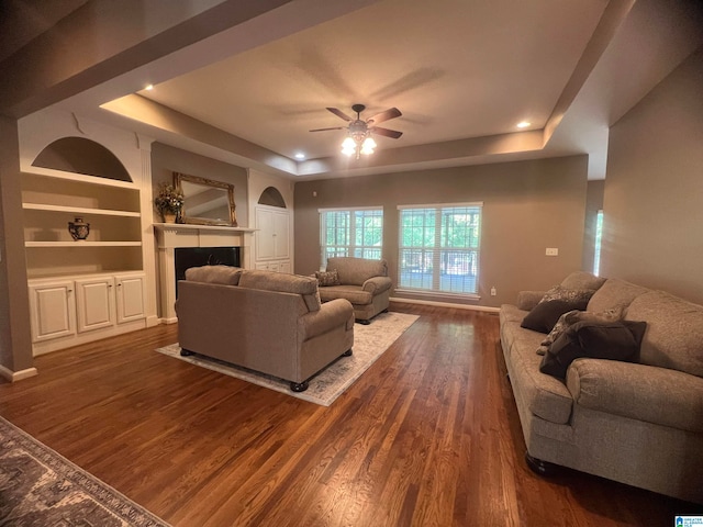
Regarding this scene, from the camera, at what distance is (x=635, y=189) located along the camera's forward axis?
2.82 meters

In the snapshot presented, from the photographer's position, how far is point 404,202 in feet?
19.2

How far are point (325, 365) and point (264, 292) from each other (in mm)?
919

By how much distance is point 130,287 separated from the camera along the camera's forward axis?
152 inches

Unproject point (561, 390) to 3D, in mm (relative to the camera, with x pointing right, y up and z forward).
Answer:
(1135, -685, 1567)

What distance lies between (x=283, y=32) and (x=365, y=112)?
2127mm

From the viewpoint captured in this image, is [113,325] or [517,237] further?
[517,237]

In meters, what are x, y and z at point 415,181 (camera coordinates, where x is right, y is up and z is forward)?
(1.26, 1.61, 5.70)

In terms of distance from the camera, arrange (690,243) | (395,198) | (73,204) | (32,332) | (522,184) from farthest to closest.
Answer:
1. (395,198)
2. (522,184)
3. (73,204)
4. (32,332)
5. (690,243)

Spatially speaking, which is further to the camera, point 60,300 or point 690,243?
point 60,300

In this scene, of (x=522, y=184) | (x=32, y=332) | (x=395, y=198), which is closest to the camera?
(x=32, y=332)

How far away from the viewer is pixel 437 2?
1996mm

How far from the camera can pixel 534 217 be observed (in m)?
4.93

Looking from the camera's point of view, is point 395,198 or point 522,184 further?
point 395,198

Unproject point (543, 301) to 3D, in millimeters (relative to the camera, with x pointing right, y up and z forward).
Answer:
(1843, -364, 2793)

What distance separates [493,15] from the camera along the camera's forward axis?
212 centimetres

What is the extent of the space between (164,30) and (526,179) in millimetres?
5208

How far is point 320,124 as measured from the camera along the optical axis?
4.22 meters

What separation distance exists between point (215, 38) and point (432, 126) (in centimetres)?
316

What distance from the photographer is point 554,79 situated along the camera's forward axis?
2.94 metres

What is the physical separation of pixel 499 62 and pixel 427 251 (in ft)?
11.4

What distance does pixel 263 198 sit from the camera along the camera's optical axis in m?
6.24

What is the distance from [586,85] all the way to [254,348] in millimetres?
3709
